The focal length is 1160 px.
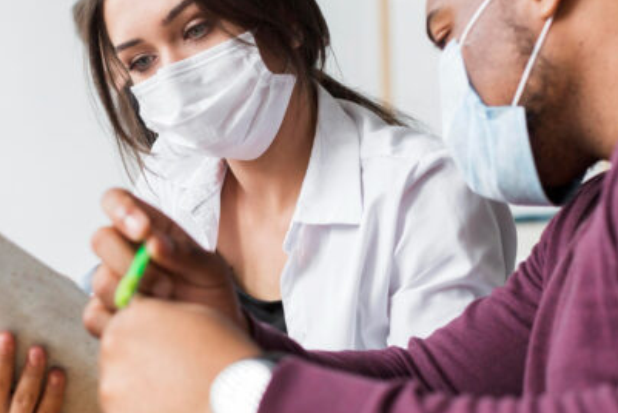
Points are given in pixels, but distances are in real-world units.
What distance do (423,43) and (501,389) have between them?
5655 mm

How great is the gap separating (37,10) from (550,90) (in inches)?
94.1

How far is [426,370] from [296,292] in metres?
0.47

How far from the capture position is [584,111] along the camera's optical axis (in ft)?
3.09

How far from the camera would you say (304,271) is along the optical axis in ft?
5.48

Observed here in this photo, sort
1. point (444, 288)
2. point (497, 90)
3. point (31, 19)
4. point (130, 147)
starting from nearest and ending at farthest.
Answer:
1. point (497, 90)
2. point (444, 288)
3. point (130, 147)
4. point (31, 19)

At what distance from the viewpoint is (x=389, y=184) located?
165 cm

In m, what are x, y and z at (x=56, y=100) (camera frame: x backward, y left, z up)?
(-3.13, 0.69, 0.29)

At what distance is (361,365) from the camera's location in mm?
1202

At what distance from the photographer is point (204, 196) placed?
189cm

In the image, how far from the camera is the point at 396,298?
5.12ft

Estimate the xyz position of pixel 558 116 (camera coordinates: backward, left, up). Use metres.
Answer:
(-0.98, -0.21, 0.08)

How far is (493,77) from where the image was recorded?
3.32 feet

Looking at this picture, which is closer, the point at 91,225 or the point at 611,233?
the point at 611,233

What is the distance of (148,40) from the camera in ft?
5.57

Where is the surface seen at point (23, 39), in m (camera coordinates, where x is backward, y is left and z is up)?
(-3.11, 0.77, 0.45)

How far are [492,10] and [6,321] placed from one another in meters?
0.49

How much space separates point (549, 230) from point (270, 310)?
2.16 feet

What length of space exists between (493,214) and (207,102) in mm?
442

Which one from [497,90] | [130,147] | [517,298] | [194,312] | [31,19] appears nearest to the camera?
[194,312]

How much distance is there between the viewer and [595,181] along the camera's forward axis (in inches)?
42.9

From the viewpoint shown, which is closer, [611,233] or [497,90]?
[611,233]

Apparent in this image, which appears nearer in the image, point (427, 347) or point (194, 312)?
point (194, 312)
